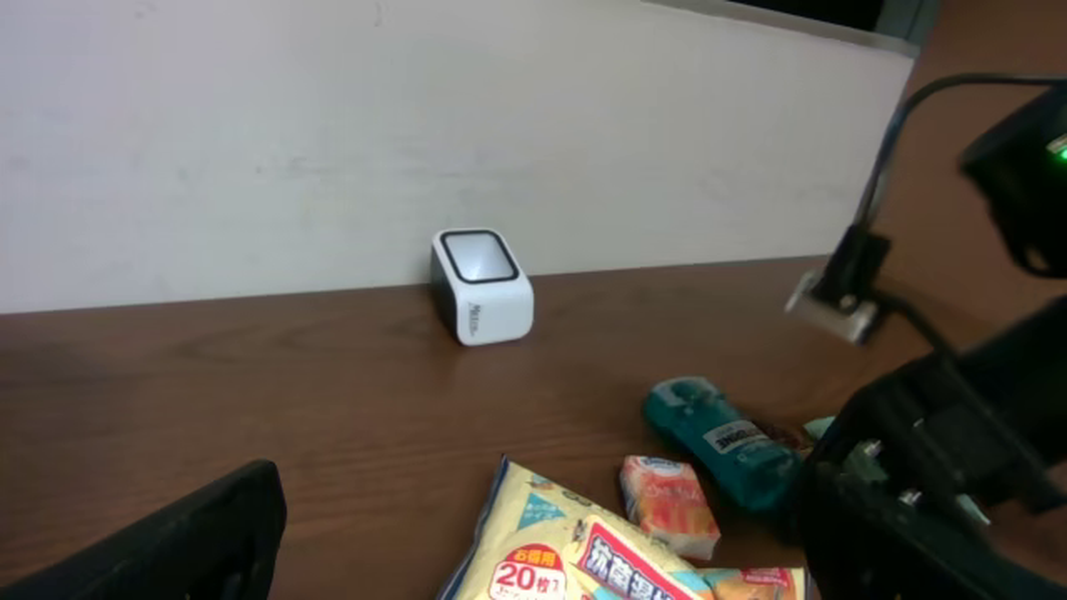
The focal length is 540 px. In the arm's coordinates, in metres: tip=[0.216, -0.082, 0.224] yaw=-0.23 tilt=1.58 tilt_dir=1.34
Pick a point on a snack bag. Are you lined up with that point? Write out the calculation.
Snack bag: at (557, 550)
Spot straight below the gripper: below the picture
Gap right in the picture ≈ 0.037 m
Gap up in the picture ≈ 0.135 m
Picture right, in the arm's axes = (cos(yaw), sin(yaw)) = (cos(-0.23), sin(-0.23)) = (0.974, -0.228)
Picture up, in the arm's axes = (-sin(yaw), cos(yaw)) = (0.228, 0.974)
Move = gap right · picture right + gap up · picture up = 0.037 · (0.974, -0.228) + 0.135 · (0.228, 0.974) = (0.067, 0.123) m
Goal = tip + move = (0.216, -0.082) + (0.067, 0.123) = (0.283, 0.041) m
Length of the move = √(0.067² + 0.123²) = 0.140 m
Lined up (within 0.02 m)? 0.140 ≥ 0.02, so no
